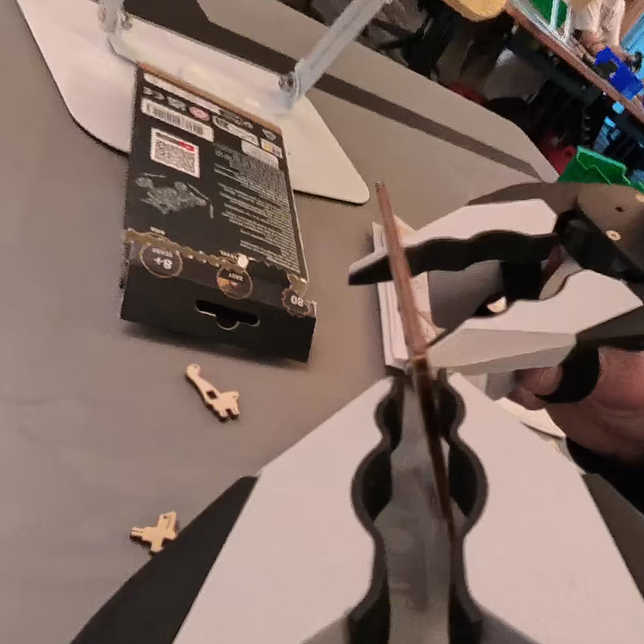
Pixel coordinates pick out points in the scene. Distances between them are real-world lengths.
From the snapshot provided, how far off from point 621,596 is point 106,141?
35.9 centimetres

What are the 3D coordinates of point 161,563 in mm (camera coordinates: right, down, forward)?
(-24, 38, 77)

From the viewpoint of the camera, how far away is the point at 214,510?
8.7cm

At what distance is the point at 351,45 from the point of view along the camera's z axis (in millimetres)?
771

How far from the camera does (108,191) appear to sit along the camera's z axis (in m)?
0.327

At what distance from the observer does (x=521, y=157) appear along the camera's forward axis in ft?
2.934

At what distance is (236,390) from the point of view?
10.36 inches

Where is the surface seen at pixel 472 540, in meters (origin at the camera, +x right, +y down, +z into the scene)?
(0.024, 0.035, 0.072)

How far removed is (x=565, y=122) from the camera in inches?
134.53

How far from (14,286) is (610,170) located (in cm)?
75.8

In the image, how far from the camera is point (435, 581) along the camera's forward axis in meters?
0.226

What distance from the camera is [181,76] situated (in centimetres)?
42.9

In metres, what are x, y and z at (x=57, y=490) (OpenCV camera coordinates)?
(-0.092, 0.064, 0.195)

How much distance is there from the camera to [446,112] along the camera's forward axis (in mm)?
815
